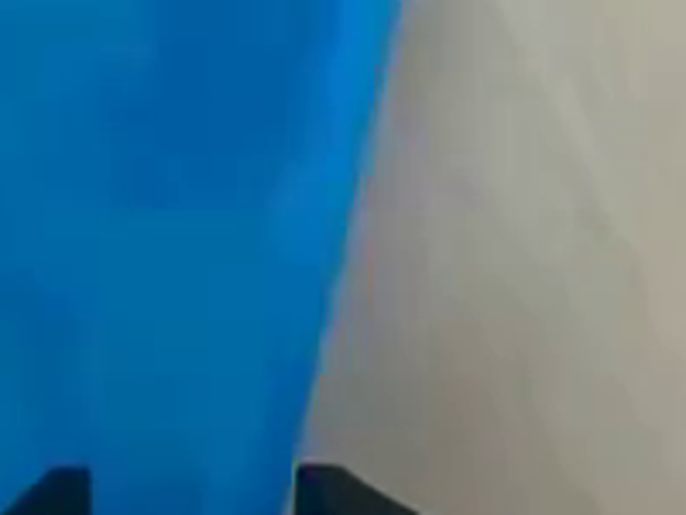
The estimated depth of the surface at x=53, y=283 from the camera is 15.0 cm.
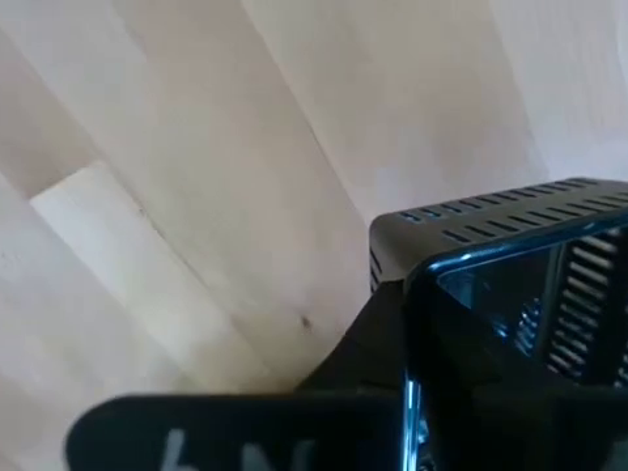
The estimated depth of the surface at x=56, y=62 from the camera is 18.8 cm.
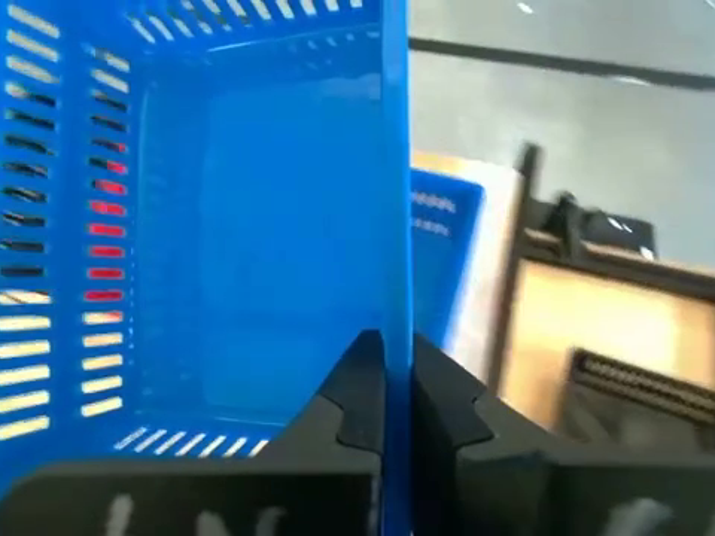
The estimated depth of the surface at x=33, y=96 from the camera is 15.4 cm.
